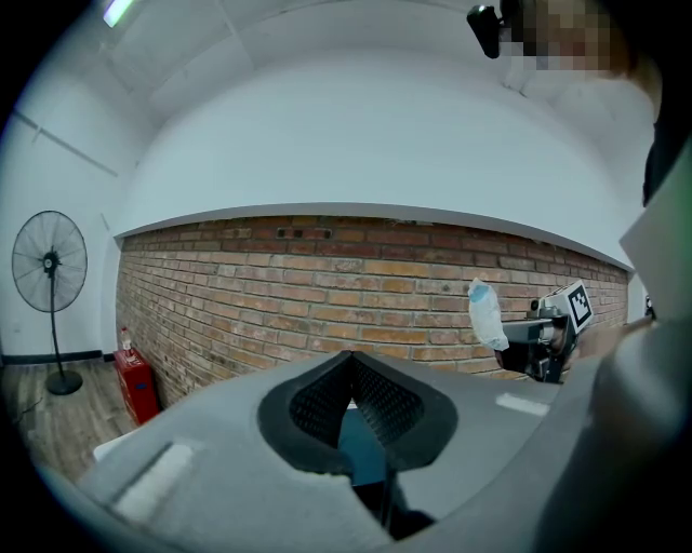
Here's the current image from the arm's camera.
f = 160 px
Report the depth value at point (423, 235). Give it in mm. 560 millimetres
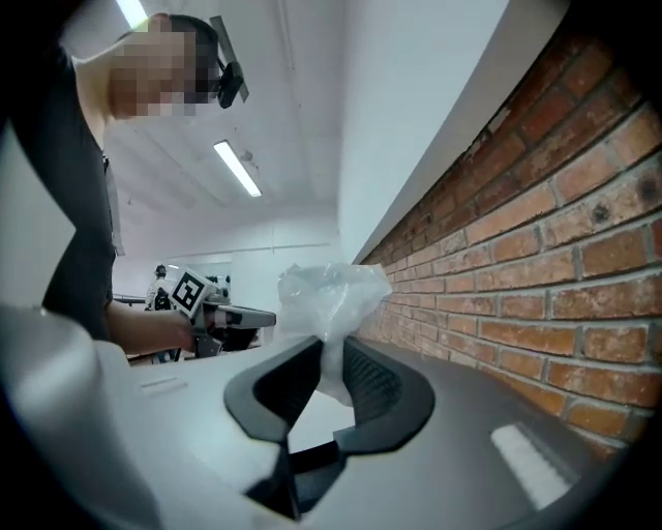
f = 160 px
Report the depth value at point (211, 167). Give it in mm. 2162 millimetres
